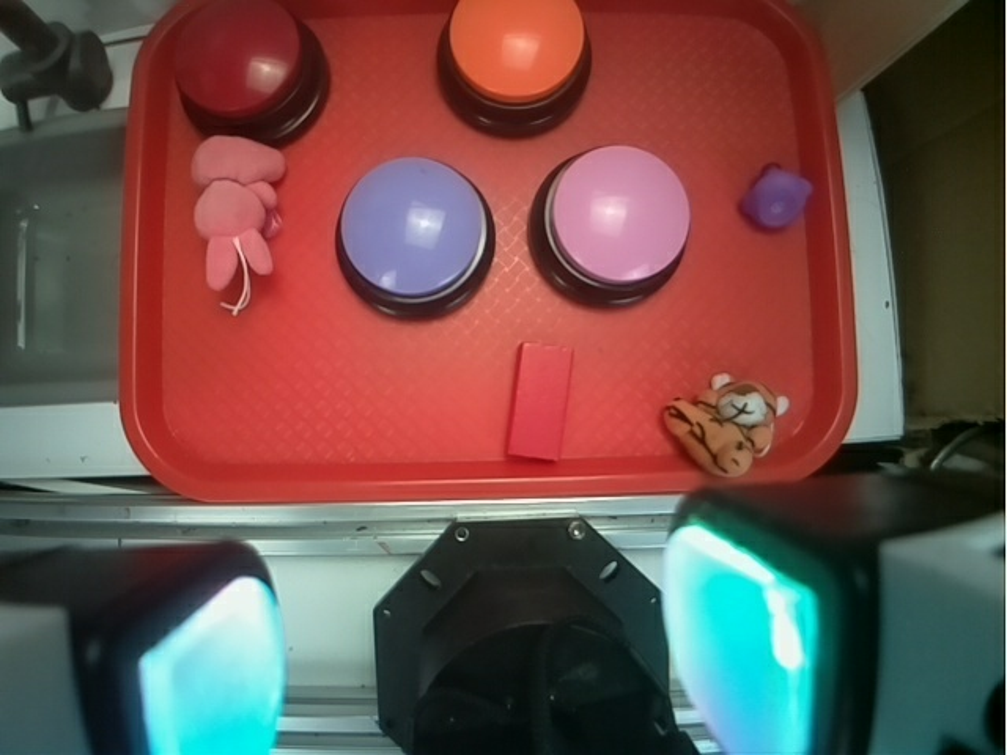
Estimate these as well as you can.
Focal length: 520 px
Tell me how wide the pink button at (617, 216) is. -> I'd put it at 7.4 centimeters.
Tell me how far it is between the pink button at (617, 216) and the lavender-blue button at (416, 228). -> About 10.2 centimeters, straight-line.
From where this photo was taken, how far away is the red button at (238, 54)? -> I'd estimate 26.2 centimeters.
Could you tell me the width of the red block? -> Just about 3.0 centimeters.
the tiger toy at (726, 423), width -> Best guess: 5.2 centimeters.
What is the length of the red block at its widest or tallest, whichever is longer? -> I'd say 6.1 centimeters.
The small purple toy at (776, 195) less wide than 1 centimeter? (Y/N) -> N
